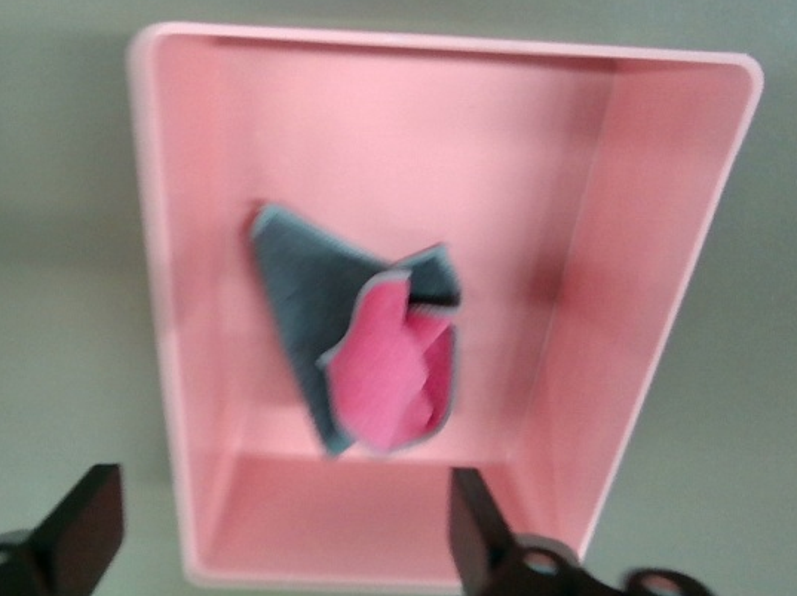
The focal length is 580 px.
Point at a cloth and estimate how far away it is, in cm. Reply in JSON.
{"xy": [364, 347], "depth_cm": 32.4}
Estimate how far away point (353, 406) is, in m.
0.33
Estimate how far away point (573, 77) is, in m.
0.31
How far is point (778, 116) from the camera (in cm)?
32.2
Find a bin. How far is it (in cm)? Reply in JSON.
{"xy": [210, 552], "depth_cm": 36.7}
